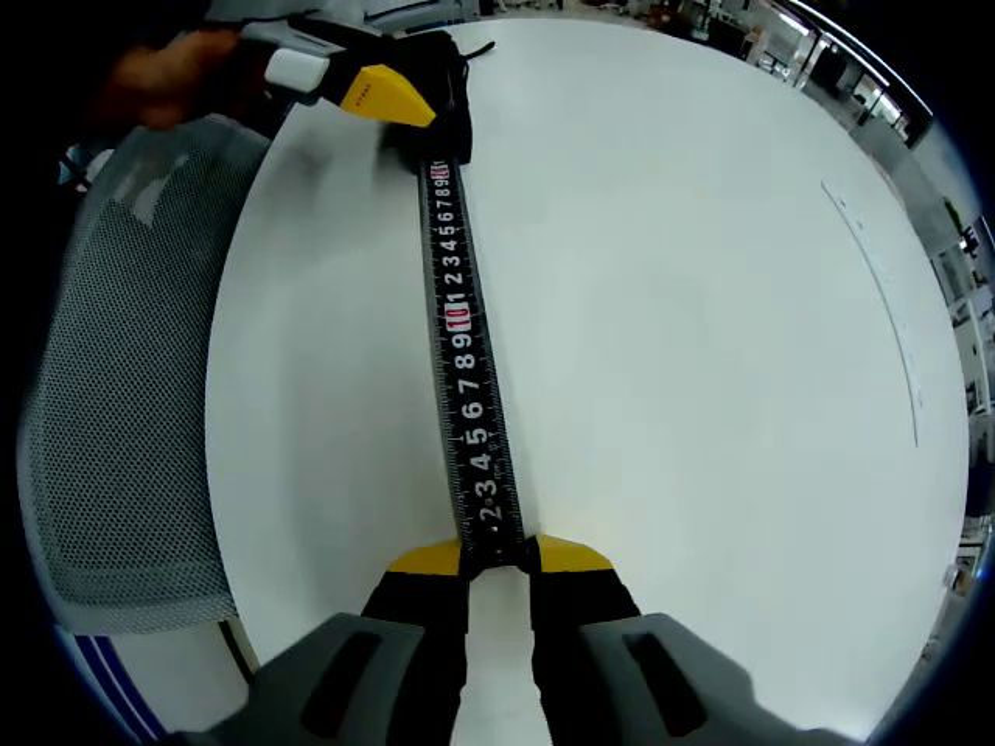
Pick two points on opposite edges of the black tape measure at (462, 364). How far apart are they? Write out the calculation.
True size ~ 2.4 cm
Edges: (433, 370), (493, 359)
Size in pixels = sqrt((493 - 433)**2 + (370 - 359)**2) = 61 px
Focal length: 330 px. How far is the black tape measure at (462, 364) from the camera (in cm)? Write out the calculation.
Distance = focal length * true size / size in pixels = 330 * 2.4 / 61 = 13.0 cm
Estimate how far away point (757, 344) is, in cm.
14.1
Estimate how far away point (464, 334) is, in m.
0.130
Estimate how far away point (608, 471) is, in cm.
13.2
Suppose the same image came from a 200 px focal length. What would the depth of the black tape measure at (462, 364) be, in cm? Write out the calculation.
Distance = focal length * true size / size in pixels = 200 * 2.4 / 61 = 7.9 cm
